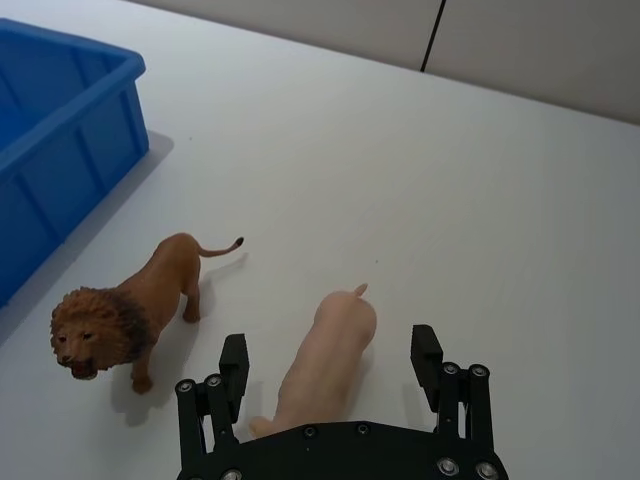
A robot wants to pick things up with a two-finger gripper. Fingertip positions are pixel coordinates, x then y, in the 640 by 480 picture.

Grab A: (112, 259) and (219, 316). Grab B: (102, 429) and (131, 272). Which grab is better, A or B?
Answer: A

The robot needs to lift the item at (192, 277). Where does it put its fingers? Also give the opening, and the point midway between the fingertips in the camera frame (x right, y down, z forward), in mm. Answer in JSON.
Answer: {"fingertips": [[83, 280], [207, 331]], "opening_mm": 65, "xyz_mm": [-78, 29, 176]}

